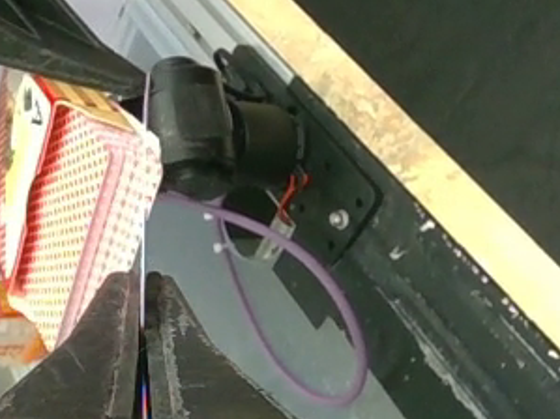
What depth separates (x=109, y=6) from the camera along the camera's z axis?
0.821m

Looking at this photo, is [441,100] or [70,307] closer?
[70,307]

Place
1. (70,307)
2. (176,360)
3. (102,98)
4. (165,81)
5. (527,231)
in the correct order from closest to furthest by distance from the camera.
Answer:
(176,360) < (70,307) < (102,98) < (527,231) < (165,81)

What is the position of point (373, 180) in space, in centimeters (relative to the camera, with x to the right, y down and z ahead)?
(6.2, -2.0, 57.9)

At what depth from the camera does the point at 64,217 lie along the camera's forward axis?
0.222 meters

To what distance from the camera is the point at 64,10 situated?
27.6cm

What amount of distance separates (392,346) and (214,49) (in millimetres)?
307

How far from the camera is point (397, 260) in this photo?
562 millimetres

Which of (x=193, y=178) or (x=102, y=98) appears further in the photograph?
(x=193, y=178)

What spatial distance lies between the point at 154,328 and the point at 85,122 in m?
0.121

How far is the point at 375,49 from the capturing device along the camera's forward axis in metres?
0.582

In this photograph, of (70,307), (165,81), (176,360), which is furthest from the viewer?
(165,81)

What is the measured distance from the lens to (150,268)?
77.5 cm

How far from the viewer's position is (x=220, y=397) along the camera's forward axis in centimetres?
8.7

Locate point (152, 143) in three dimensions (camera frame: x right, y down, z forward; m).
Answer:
(-0.035, -0.018, 0.218)

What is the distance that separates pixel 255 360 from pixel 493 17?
31.8 centimetres

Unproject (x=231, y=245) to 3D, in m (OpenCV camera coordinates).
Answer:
(-0.043, 0.030, 0.686)

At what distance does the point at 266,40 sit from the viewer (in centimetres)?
66.8

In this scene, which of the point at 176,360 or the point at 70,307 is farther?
the point at 70,307

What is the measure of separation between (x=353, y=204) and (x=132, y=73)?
13.58 inches

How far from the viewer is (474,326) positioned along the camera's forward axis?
51.9 centimetres

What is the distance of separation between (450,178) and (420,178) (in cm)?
2.3

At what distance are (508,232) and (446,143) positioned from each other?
7.0 cm
